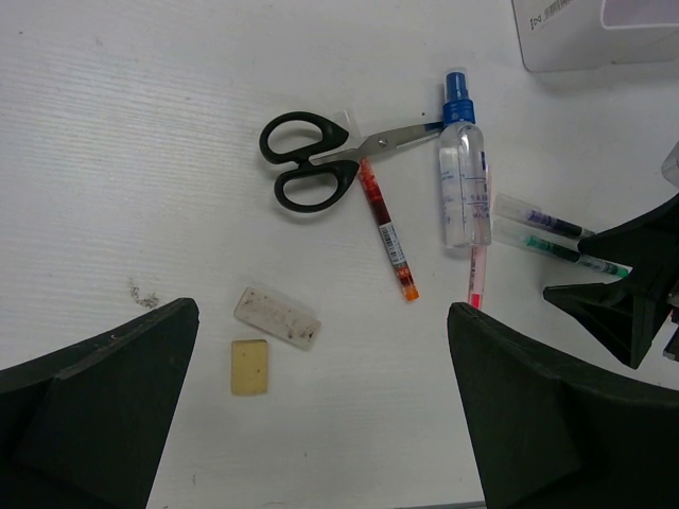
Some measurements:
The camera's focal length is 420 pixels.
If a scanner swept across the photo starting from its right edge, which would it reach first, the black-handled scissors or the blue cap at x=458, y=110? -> the blue cap
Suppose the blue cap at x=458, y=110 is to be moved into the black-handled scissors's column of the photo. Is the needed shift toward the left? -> yes
